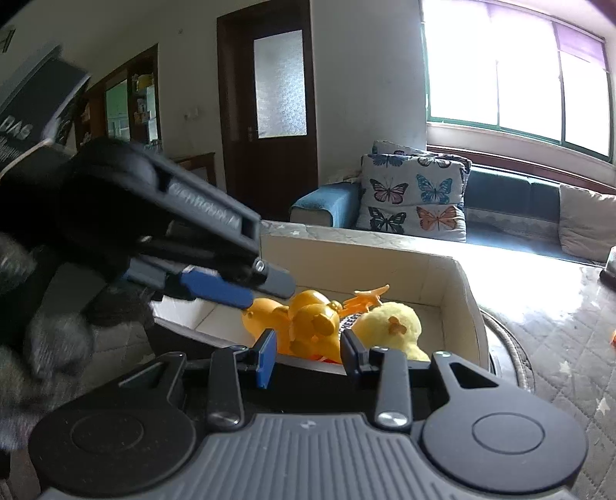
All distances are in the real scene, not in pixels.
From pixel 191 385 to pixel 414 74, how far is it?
2092mm

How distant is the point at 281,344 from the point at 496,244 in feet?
5.02

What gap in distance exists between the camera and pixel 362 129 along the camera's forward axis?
179.0 cm

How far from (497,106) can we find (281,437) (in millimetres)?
2890

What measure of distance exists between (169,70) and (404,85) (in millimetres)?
2147

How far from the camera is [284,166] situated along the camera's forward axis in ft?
7.60

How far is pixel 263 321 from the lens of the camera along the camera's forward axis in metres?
0.25

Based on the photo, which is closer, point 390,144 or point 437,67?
point 390,144

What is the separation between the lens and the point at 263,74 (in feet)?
6.90

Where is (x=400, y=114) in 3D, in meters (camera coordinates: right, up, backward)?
(0.625, 1.017, -1.659)

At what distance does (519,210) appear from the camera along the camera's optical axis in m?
1.44

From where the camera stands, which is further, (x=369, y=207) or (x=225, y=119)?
(x=225, y=119)

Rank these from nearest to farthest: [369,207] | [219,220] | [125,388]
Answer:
[125,388] → [219,220] → [369,207]

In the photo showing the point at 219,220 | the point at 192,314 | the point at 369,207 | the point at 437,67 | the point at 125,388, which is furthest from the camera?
the point at 437,67

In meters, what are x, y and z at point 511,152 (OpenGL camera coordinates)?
(1.730, 0.960, -1.837)

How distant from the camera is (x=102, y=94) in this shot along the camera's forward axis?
2640mm

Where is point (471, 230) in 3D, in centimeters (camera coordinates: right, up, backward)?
(97.9, 20.9, -150.3)

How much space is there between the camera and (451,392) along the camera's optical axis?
0.205 feet

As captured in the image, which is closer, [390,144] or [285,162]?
[390,144]

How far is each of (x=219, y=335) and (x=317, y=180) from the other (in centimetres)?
193.7

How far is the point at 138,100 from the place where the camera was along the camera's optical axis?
2.42m

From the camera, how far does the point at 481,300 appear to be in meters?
0.34

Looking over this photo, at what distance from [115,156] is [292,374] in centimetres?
15.7
